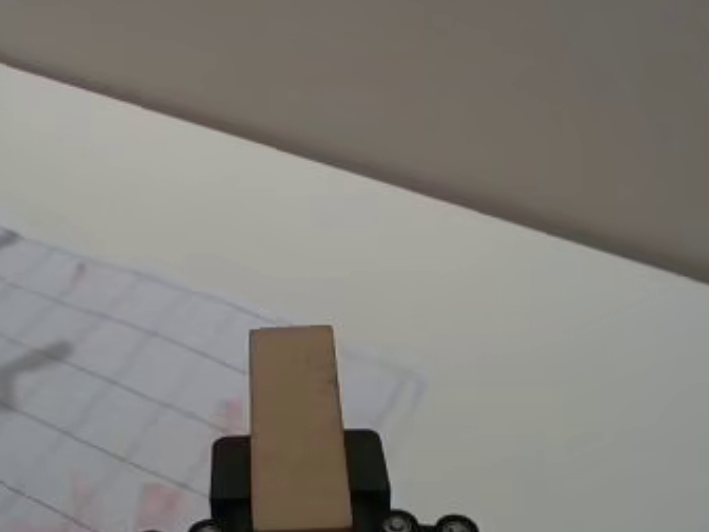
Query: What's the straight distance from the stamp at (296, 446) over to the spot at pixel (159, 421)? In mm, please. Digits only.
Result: 183
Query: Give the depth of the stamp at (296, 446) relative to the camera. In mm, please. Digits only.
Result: 158
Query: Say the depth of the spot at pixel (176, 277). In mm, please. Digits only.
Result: 380
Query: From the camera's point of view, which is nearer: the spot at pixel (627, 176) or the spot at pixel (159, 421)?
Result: spot at pixel (159, 421)
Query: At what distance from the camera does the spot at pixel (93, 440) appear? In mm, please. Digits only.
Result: 319
